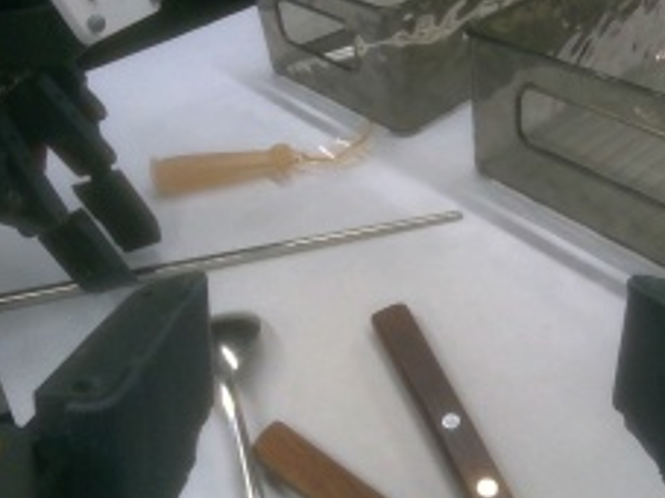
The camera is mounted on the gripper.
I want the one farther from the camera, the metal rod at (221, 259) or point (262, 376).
I'd go with the metal rod at (221, 259).
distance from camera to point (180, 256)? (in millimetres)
Close to 325 mm.
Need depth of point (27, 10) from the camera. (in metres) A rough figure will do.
Close to 0.22 m.
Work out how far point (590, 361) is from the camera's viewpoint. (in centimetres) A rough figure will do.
Maybe 23 cm.
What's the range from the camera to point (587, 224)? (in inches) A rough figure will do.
11 in.
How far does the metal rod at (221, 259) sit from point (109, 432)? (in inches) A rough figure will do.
10 in
